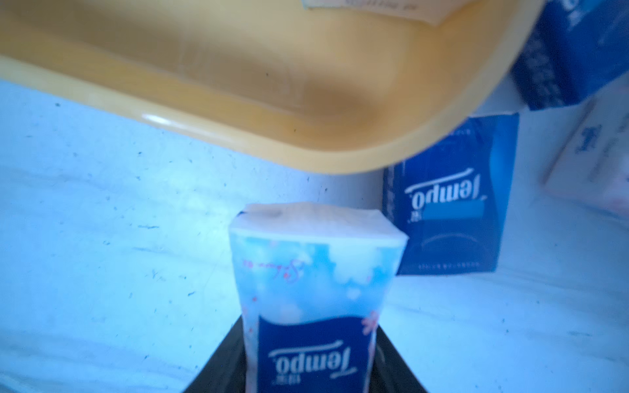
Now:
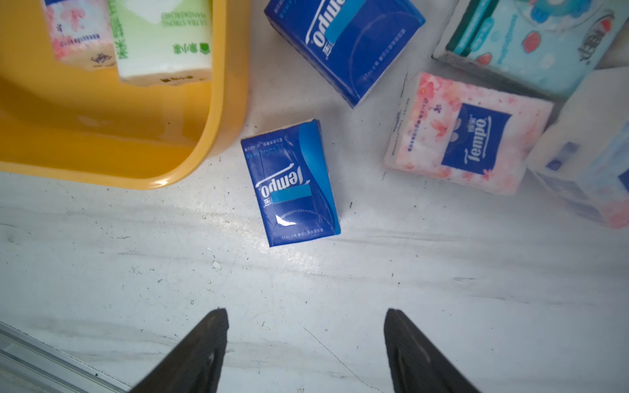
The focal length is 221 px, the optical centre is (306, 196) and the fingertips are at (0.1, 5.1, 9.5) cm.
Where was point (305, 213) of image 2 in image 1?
[464, 239]
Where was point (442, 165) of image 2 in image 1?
out of view
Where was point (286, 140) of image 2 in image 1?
[474, 134]
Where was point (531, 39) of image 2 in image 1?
out of view
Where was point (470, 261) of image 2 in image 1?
[592, 315]
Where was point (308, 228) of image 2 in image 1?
[459, 259]
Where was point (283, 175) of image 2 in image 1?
[453, 182]
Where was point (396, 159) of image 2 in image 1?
[604, 188]
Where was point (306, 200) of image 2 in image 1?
[472, 222]
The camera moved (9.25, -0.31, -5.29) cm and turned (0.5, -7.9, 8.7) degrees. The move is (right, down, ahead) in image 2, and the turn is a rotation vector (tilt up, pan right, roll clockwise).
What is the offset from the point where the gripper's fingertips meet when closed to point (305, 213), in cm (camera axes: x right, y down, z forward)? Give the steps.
In image 1: (464, 239)
Lens distortion: small
With the camera's turn undone = (464, 239) rotated by (-0.5, 7.9, -8.7) degrees = (521, 216)
Parallax in x = 521 - 305 = 216 px
Pixels from centre = 521 - 306 = 215 px
Depth = (focal length × move right - pixels from centre × move ahead) / parallax = (221 × 9.25 - 215 × (-5.29)) / 216 = (2044.25 - (-1137.35)) / 216 = 3181.6 / 216 = 14.7 cm
Right of the camera = (x - centre x) × depth / focal length = (305 - 306) × 14.7 / 221 = -0.1 cm
Down from the camera = (y - centre y) × depth / focal length = (213 - 196) × 14.7 / 221 = 1.1 cm
From the fingertips = (right, down, depth) - fingertips = (-0.1, 1.1, 14.7) - (0.1, 5.1, 9.5) = (-0.2, -4.0, 5.2) cm
Between the fingers? no
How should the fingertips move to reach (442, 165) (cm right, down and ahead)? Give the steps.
In image 1: out of view, so can't triangulate
Depth by eye ≈ 13.0 cm
Right of the camera = (x - centre x) × depth / focal length = (442 - 306) × 13.0 / 221 = 8.0 cm
Down from the camera = (y - centre y) × depth / focal length = (165 - 196) × 13.0 / 221 = -1.8 cm
From the fingertips = (right, down, depth) - fingertips = (8.0, -1.8, 13.0) - (0.1, 5.1, 9.5) = (7.9, -6.9, 3.5) cm
Between the fingers? no
